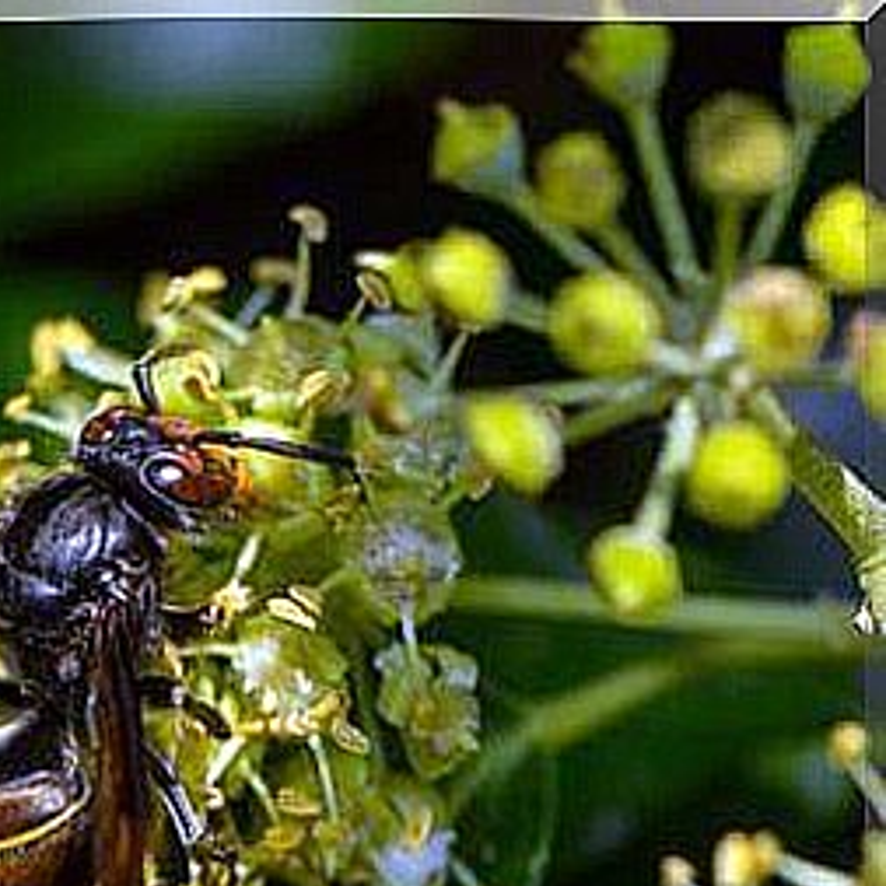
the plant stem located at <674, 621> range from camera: 177 millimeters
